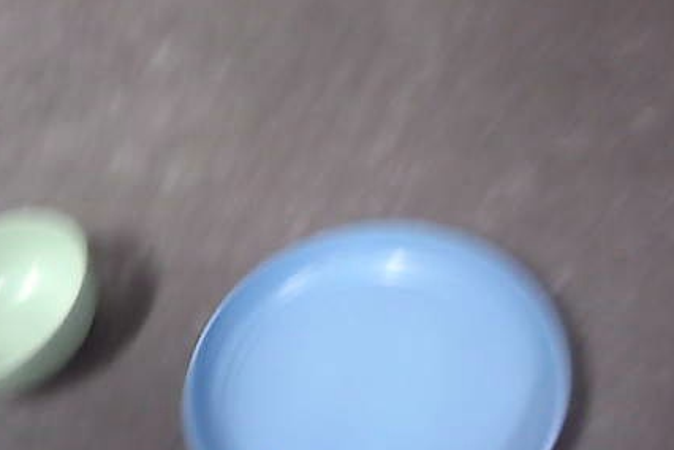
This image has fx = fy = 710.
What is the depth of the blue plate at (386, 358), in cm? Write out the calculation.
Actual size ≈ 20.0 cm
Edges: (214, 314), (549, 449)
Apparent size = √((549 − 214)² + (449 − 314)²) = 361 px
Depth = focal length × actual size ÷ apparent size = 710 × 20.0 ÷ 361 = 39.3 cm
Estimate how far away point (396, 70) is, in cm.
54.5
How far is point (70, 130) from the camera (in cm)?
63.9
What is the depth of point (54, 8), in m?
0.785
